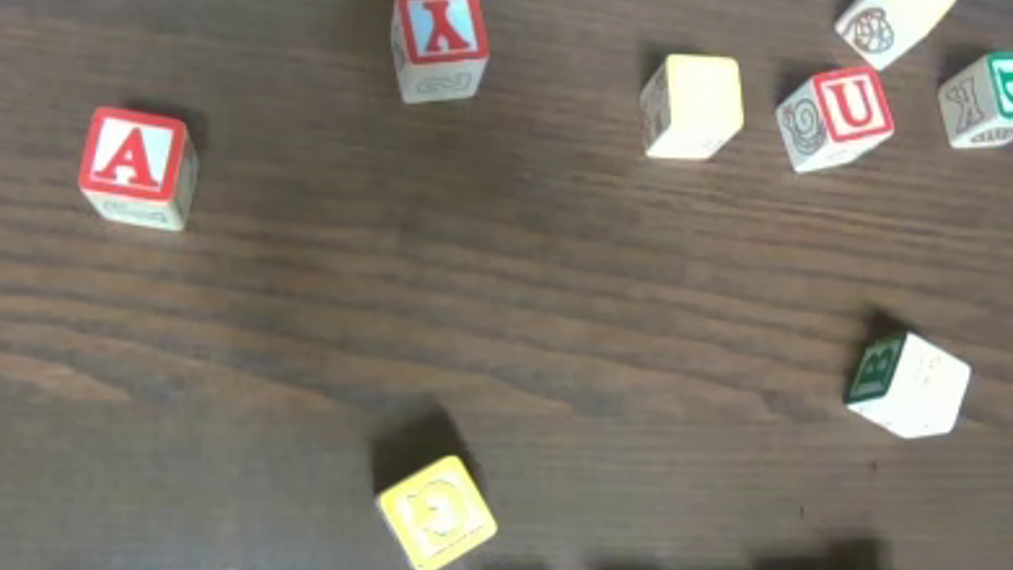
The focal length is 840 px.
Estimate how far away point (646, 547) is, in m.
0.321
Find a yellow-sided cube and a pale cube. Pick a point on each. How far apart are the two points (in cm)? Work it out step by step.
Yellow-sided cube: at (433, 509), depth ≈ 27.9 cm
Pale cube: at (913, 379), depth ≈ 32.0 cm
Difference across the image ≈ 18.5 cm
Depth difference = 32.0 - 27.9 = 4.1 cm
Straight-line distance = √(difference across the image² + depth difference²) = √(18.5² + 4.1²) = 18.9 cm
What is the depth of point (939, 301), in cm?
36.4
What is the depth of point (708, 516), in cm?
32.8
